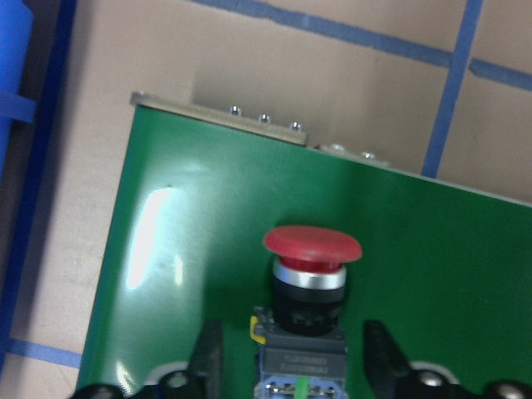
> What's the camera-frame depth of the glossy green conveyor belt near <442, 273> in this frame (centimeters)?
Somewhere near 18.2 cm.
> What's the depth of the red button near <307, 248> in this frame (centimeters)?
Somewhere near 16.0 cm.
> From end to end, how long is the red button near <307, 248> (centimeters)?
Probably 4.3 cm.
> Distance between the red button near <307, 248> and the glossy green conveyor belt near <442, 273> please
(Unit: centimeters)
Just about 7.1 cm.
